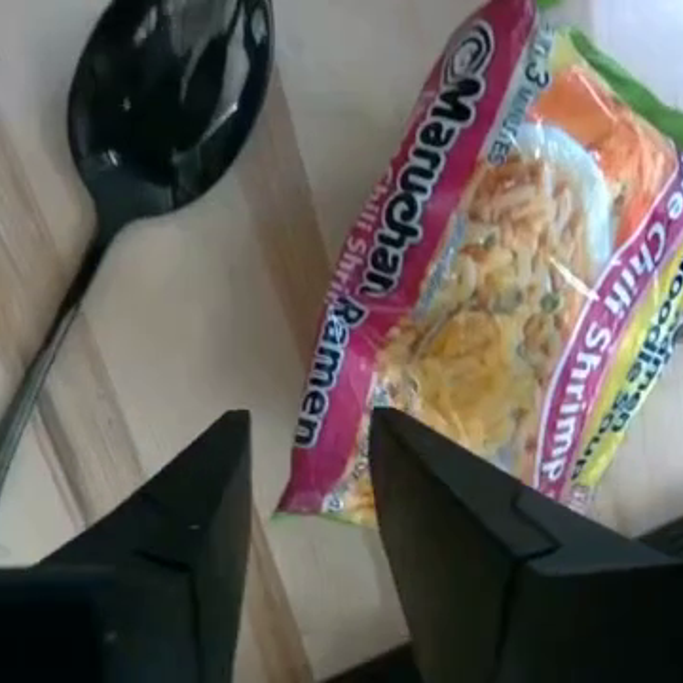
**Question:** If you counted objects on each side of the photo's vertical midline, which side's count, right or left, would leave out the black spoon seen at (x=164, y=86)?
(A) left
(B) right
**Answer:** (B)

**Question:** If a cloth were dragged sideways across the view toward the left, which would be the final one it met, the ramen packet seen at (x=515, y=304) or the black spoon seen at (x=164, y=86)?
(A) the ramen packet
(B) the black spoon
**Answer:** (B)

